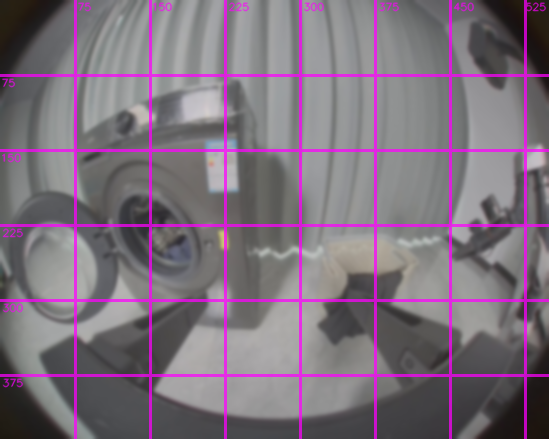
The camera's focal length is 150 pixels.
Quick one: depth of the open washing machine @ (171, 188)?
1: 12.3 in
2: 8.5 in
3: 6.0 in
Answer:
1
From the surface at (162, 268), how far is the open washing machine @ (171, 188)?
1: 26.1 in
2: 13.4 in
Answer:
2
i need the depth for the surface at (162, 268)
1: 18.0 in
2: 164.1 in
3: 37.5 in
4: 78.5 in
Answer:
1
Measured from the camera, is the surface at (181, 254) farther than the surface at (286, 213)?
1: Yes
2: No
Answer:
2
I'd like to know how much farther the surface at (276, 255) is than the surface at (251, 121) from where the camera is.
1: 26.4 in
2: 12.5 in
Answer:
1
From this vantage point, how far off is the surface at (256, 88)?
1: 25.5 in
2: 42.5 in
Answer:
1
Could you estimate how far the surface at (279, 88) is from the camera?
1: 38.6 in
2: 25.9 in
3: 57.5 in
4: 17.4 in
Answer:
2
